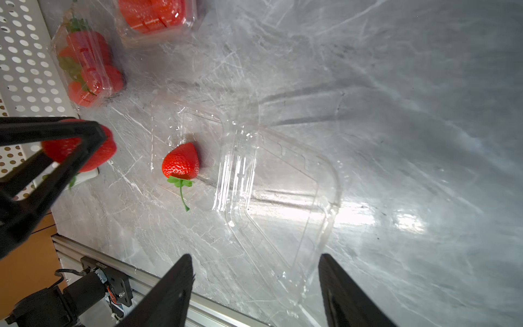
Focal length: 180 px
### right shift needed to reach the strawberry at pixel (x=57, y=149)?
No.

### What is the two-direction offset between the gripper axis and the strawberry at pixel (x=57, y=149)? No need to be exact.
It's 15 centimetres left and 3 centimetres up in the gripper's frame.

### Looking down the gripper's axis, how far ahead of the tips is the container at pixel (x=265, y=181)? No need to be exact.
Estimated 10 centimetres.

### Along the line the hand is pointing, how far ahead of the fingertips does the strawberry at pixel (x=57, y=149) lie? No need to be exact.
About 6 centimetres, forward only.

